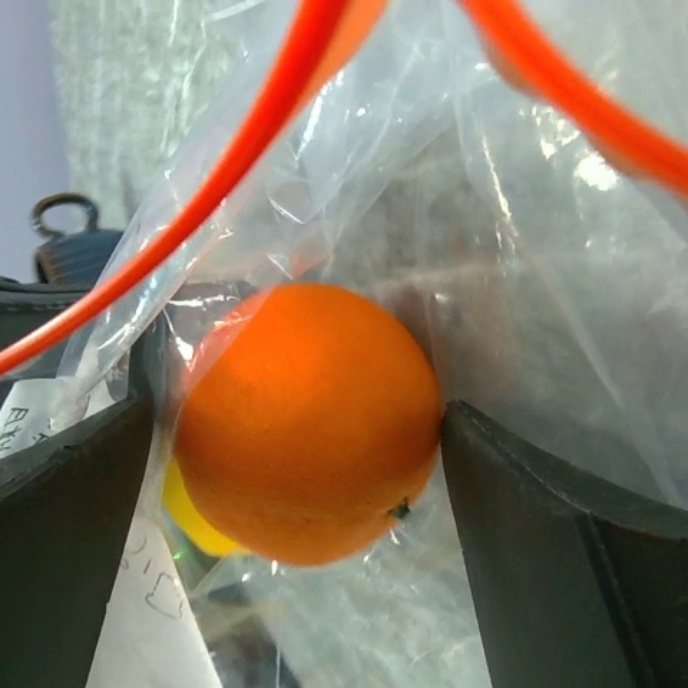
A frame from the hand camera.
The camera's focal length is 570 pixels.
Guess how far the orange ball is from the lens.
about 13 cm
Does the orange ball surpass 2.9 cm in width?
yes
